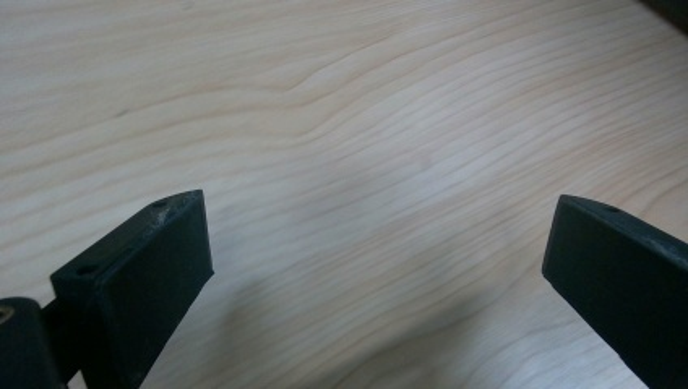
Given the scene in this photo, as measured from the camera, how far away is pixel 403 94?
0.507 ft

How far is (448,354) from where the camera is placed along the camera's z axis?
0.348ft

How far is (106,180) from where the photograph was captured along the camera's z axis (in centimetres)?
12.8

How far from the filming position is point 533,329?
111 millimetres

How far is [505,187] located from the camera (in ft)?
0.443

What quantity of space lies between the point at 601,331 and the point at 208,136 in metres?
0.137

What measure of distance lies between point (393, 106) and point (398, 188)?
0.133ft

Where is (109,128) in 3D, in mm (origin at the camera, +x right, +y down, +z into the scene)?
(-93, -26, 139)

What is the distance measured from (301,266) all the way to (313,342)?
0.024 meters

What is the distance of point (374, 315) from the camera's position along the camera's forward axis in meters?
0.110

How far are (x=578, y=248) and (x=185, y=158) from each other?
0.422 feet

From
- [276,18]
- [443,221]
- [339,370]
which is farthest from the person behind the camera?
[276,18]

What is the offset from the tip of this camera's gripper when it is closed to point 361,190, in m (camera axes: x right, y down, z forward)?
(-0.003, -0.009, 0.017)

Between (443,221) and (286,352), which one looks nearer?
(286,352)

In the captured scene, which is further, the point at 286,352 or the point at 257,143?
the point at 257,143

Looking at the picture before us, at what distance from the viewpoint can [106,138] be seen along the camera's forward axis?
5.37 inches

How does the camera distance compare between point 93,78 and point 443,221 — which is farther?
point 93,78

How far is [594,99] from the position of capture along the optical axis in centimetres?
16.0

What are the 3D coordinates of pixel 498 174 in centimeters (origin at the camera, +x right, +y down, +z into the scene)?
(6.1, -0.8, 13.7)

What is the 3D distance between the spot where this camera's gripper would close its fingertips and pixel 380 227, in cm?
1.2

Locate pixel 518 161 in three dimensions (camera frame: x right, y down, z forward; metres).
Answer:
(0.070, -0.014, 0.141)

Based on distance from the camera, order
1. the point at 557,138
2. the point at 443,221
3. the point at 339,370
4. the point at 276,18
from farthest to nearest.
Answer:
the point at 276,18 → the point at 557,138 → the point at 443,221 → the point at 339,370

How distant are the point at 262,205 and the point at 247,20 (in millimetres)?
103

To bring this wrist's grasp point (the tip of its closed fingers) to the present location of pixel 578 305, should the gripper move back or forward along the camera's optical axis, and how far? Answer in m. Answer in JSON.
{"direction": "back", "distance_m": 0.033}

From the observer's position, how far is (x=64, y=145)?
0.134m

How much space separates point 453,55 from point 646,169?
0.309 feet

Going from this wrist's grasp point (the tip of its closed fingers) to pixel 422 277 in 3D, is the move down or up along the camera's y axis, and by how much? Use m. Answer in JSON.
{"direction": "down", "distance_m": 0.020}
